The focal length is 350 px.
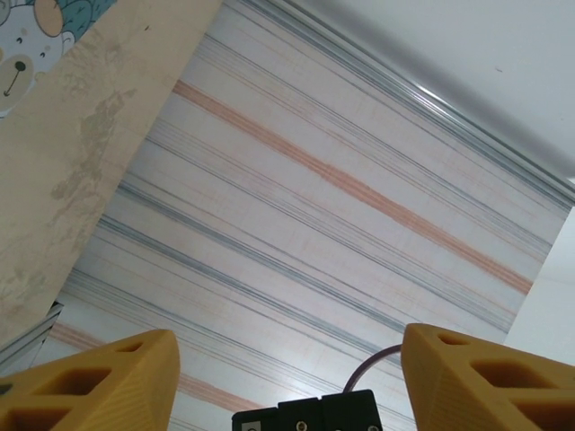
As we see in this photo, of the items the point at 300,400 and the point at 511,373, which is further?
the point at 300,400

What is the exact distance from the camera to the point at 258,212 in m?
0.736

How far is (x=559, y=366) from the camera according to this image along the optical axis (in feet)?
0.219

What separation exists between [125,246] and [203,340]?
0.818 ft

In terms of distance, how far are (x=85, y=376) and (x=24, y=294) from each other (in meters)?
0.505

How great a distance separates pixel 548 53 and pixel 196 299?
0.782 meters

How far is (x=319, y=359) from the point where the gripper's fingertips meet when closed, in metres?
0.752

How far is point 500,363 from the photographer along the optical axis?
2.78 inches

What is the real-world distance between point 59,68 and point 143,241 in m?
0.444

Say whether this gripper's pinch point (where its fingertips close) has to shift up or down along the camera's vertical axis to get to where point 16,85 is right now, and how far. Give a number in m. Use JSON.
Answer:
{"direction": "up", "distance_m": 0.089}

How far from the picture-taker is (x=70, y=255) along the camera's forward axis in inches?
21.96

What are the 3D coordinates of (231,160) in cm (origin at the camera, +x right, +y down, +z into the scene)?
(-10.8, -11.2, 71.8)

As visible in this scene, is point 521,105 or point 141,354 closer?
point 141,354

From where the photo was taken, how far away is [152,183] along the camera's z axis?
0.688 meters

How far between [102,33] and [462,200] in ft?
2.571

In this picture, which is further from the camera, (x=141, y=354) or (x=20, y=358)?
(x=20, y=358)

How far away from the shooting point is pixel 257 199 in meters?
0.734

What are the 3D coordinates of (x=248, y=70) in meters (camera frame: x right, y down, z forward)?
(-0.073, -0.294, 0.712)

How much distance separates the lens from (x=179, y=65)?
1.930 ft

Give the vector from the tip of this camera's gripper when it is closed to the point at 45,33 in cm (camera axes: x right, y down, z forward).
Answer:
(-10.2, -11.1, 5.3)

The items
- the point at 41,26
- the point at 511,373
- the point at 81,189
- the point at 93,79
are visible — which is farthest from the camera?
the point at 81,189

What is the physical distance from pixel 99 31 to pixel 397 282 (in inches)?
28.58

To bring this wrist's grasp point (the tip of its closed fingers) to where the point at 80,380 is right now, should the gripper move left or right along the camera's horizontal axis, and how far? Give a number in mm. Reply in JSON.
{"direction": "left", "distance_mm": 44}

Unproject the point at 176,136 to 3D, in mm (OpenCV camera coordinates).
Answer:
(-212, -156, 692)

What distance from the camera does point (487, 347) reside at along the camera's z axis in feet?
0.247

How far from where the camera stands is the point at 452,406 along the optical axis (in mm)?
67

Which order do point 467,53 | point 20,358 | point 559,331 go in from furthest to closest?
1. point 559,331
2. point 467,53
3. point 20,358
